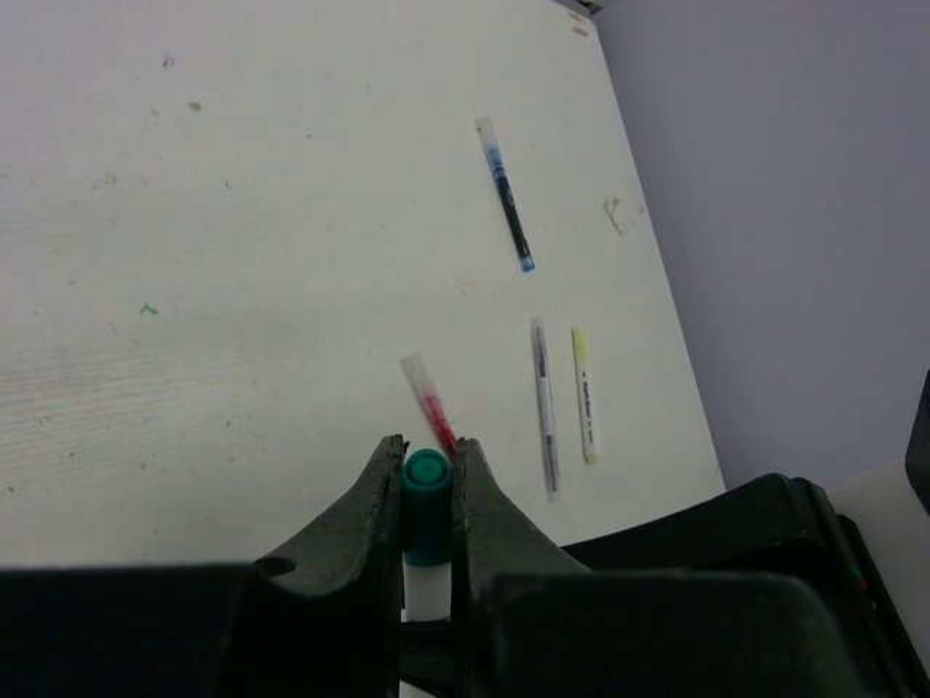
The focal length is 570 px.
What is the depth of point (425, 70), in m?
0.466
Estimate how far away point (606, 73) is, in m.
0.705
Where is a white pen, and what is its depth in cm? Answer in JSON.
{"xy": [579, 335], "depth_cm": 53.1}
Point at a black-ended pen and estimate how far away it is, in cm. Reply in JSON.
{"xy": [491, 151], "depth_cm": 49.9}
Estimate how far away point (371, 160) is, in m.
0.404
